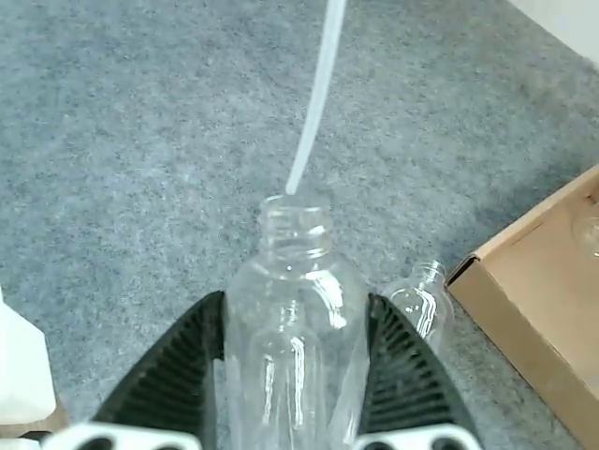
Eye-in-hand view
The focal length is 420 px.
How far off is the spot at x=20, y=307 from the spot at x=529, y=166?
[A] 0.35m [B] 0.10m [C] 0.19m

A

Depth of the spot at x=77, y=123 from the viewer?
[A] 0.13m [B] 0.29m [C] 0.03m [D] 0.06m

B

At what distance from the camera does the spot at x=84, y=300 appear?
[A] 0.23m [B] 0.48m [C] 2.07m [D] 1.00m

A

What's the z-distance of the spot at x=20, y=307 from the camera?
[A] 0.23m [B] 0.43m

A

